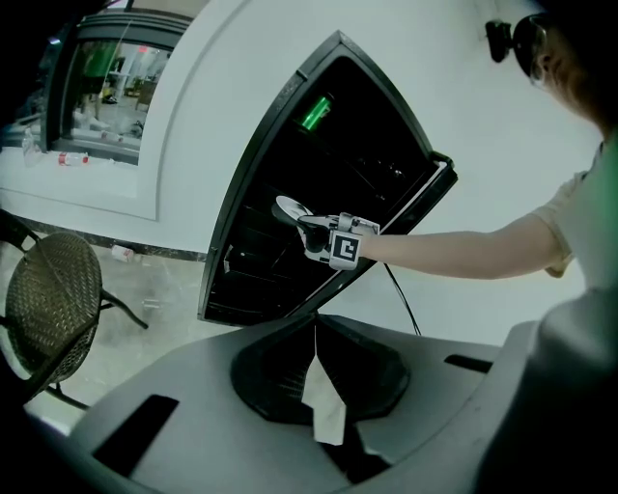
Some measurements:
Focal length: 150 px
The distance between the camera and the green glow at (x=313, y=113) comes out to 0.261 metres.
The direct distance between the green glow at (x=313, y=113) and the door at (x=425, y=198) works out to 0.323 metres.
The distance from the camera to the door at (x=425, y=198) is 0.277 metres.
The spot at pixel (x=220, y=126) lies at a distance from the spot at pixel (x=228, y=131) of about 0.030 metres.
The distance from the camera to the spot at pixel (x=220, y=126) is 0.338 metres.
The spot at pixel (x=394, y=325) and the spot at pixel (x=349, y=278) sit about 0.428 metres from each other.
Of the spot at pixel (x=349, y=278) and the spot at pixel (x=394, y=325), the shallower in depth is the spot at pixel (x=349, y=278).
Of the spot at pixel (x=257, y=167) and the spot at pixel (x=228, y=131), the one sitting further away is the spot at pixel (x=228, y=131).
